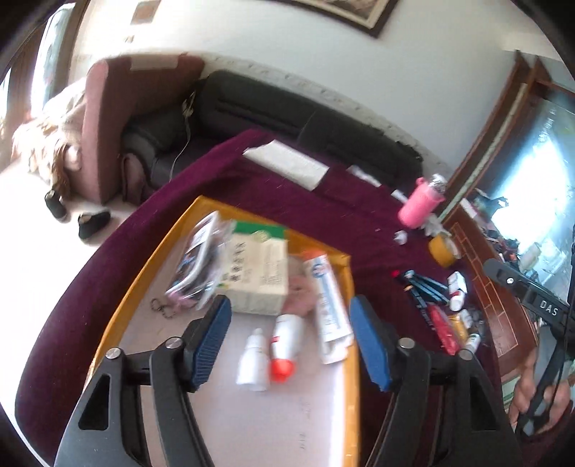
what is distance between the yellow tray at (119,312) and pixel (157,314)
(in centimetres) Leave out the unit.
5.1
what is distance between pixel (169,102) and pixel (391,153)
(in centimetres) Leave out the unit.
158.5
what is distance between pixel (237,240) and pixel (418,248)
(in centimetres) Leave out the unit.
51.1
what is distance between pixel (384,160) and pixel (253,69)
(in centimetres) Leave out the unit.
119.3
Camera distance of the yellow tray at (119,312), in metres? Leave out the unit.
0.131
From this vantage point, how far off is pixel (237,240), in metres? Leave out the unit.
0.234
